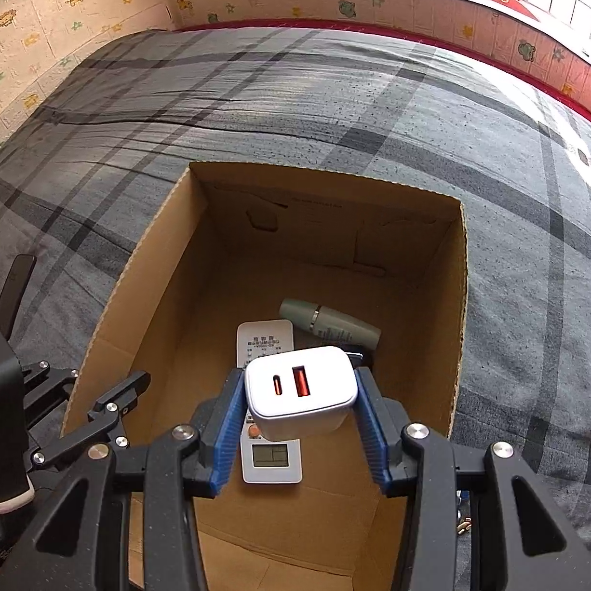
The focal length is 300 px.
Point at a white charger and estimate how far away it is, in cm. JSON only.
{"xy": [304, 391], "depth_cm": 10.9}
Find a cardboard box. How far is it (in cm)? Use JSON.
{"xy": [237, 239], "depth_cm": 29.0}
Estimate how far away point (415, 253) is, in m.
0.24
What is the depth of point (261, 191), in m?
0.23
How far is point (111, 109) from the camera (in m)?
0.53
